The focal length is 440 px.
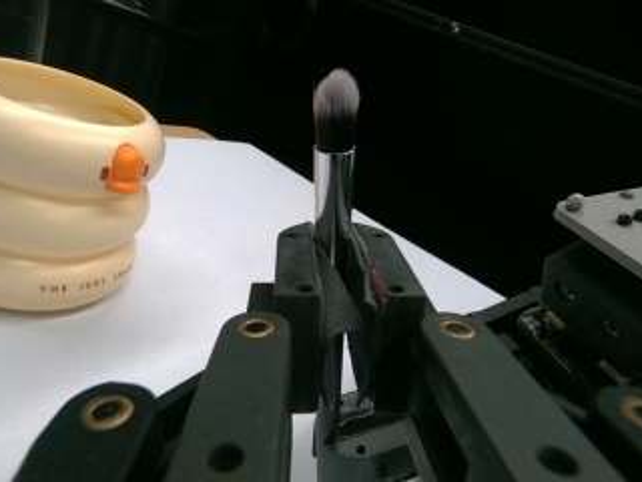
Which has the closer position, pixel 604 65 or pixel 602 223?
pixel 602 223

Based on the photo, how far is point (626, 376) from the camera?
0.16 metres

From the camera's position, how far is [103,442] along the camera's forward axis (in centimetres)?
4.8

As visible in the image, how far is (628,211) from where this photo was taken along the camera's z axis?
0.509ft

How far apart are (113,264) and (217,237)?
140 mm

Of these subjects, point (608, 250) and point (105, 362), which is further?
point (105, 362)

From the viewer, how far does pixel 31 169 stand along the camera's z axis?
16.5 centimetres

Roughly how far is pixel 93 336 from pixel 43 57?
68.50 inches

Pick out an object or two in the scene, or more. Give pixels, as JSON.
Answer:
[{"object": "brush", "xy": [334, 141]}]

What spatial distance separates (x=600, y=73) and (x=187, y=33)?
113.6 cm

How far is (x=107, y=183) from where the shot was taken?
0.18 metres

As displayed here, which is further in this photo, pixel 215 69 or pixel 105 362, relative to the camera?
pixel 215 69

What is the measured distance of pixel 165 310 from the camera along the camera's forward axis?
250mm

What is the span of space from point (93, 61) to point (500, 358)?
222.2 centimetres

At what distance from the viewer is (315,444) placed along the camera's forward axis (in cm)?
14.9

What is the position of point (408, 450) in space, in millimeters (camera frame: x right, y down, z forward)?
(29, 70, 146)

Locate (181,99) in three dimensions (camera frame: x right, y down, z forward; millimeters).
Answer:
(-515, -521, 1565)

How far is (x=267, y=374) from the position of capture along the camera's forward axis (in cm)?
6.0
